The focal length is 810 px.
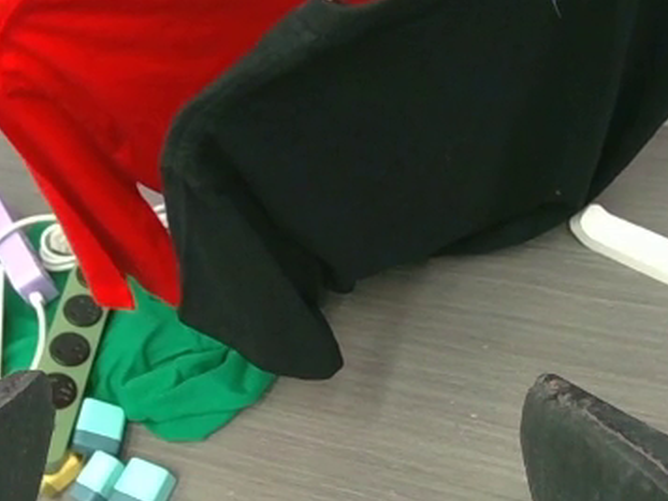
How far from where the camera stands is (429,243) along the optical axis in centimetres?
62.1

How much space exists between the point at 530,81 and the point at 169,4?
0.736 ft

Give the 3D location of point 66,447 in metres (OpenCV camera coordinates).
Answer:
(-0.233, 0.172, 0.686)

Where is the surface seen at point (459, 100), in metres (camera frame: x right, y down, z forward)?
(0.073, -0.088, 0.485)

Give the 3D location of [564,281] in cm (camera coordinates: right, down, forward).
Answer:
(19.8, 2.7, 70.7)

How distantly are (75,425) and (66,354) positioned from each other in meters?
0.070

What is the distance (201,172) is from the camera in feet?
1.376

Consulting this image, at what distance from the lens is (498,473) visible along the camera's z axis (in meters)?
0.626

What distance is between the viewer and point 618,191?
29.45 inches

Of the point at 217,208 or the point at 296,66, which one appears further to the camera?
the point at 217,208

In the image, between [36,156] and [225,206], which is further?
[36,156]

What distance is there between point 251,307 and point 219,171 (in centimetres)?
11.4

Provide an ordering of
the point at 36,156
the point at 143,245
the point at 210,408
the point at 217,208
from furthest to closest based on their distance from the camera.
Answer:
the point at 210,408
the point at 143,245
the point at 36,156
the point at 217,208

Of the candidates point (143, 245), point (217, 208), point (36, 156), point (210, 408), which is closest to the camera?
point (217, 208)

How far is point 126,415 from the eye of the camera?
2.338ft

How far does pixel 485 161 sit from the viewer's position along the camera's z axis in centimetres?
56.6

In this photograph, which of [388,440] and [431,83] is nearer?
[431,83]

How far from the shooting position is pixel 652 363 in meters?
0.646

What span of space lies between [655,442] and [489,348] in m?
0.590

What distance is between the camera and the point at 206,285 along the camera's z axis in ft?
1.642

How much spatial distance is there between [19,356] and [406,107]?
1.638 feet

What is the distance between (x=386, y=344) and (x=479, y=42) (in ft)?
1.099

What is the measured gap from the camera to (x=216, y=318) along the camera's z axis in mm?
532
